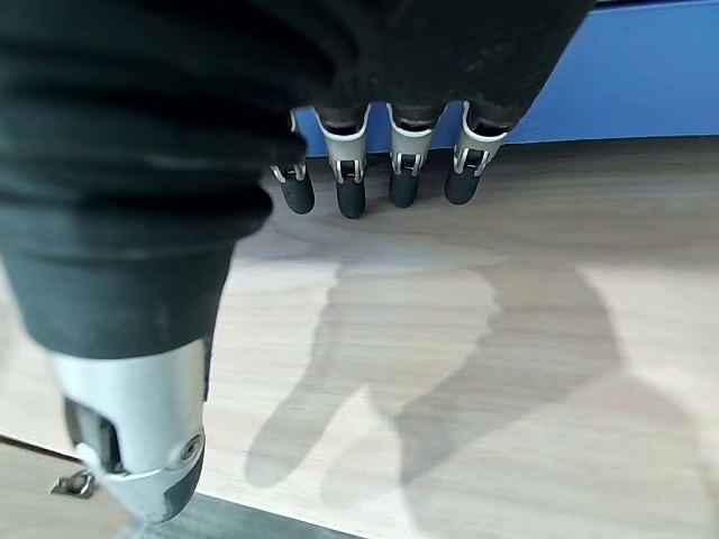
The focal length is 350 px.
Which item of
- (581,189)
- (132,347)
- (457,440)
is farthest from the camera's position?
(581,189)

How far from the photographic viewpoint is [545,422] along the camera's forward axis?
121mm

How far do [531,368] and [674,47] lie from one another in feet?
0.341

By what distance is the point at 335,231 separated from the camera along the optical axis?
188 mm

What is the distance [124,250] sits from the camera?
0.056 metres

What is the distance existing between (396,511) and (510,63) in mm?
132

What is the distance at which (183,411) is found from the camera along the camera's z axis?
0.063 metres

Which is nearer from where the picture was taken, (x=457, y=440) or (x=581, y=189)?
(x=457, y=440)

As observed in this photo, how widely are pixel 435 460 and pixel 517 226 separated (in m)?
0.105

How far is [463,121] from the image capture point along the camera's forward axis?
11.7cm

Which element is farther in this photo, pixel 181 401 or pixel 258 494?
pixel 258 494

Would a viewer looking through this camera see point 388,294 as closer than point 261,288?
Yes

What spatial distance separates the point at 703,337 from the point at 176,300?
0.530 feet

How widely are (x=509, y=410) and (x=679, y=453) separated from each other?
48 mm

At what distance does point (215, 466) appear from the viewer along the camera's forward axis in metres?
0.147

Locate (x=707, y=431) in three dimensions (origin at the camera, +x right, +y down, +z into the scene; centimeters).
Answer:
(11.1, 4.5, 10.6)

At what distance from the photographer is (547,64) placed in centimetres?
7.0

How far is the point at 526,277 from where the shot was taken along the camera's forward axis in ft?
0.482

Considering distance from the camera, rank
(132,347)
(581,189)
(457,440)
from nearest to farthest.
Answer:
1. (132,347)
2. (457,440)
3. (581,189)

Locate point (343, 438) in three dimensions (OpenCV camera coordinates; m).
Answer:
(0.001, 0.059, 0.138)

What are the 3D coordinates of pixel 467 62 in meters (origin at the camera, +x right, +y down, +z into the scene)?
(0.023, -0.041, 0.066)

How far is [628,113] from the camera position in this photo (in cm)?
11.8

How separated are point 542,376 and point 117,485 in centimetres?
12.9
